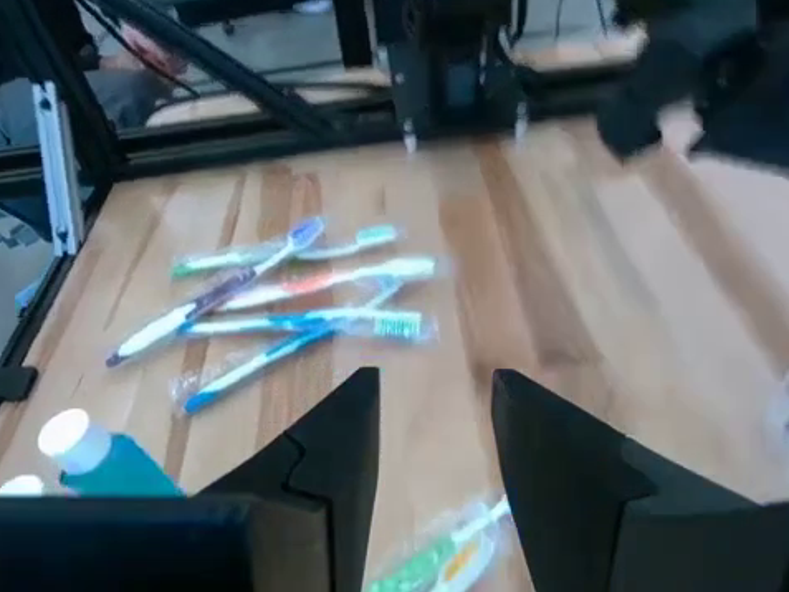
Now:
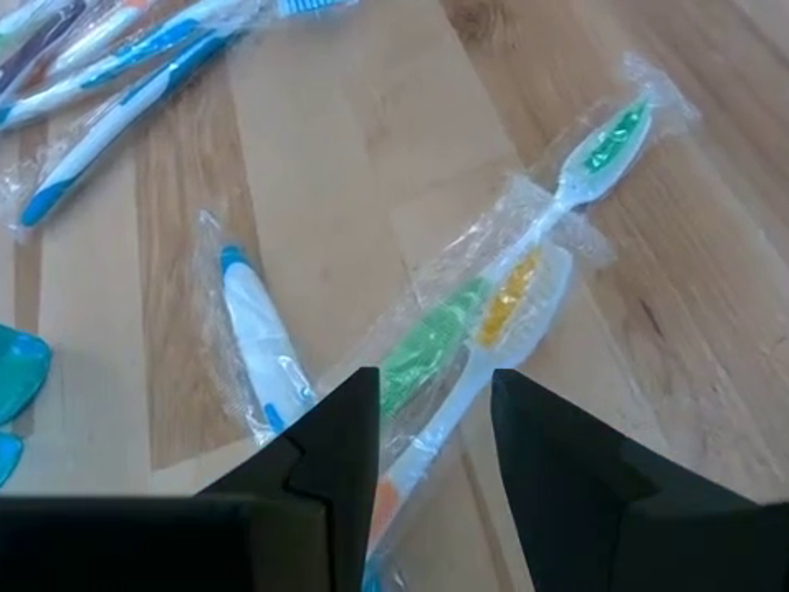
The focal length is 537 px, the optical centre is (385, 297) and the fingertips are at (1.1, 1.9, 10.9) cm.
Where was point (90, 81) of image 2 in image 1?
[245, 329]
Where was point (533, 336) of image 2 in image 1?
[467, 587]
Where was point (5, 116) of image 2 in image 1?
[185, 330]
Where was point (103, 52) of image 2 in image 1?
[260, 312]
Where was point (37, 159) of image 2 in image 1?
[202, 370]
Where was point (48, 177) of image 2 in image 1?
[207, 386]
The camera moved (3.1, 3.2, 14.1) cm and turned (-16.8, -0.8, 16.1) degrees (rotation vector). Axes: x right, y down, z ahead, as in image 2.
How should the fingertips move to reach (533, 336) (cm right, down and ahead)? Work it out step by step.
Match in image 1: (467, 587)
Lens distortion: too large to triangulate
Depth ≈ 13.9 cm
Right of the camera = (x − centre x) × depth / focal length = (533 − 385) × 13.9 / 537 = 3.8 cm
Down from the camera = (y − centre y) × depth / focal length = (336 − 297) × 13.9 / 537 = 1.0 cm
Offset = (right, down, depth) − fingertips = (3.8, 1.0, 13.9) − (1.1, 1.9, 10.9) = (2.7, -0.9, 3.0) cm
Would closing now pinch that exact spot? no
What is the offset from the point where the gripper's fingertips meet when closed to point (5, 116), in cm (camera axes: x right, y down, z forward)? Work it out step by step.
Match in image 1: (185, 330)
Lens distortion: small
With the camera's turn undone = (185, 330) rotated by (16.8, 0.8, -16.1) degrees = (186, 227)
Disparity in x = 186 − 5 = 181 px
Pixels from centre = 186 − 385 = -199 px
Depth = (focal length × move right − pixels from centre × move ahead) / disparity = (537 × 3.1 − (-199) × 14.1) / 181 = (1664.7 − (-2805.9)) / 181 = 4470.6 / 181 = 24.7 cm
Right of the camera ≈ -17.7 cm
Down from the camera ≈ -8.5 cm
Offset = (right, down, depth) − fingertips = (-17.7, -8.5, 24.7) − (1.1, 1.9, 10.9) = (-18.8, -10.4, 13.8) cm
Would closing now pinch that exact spot? no
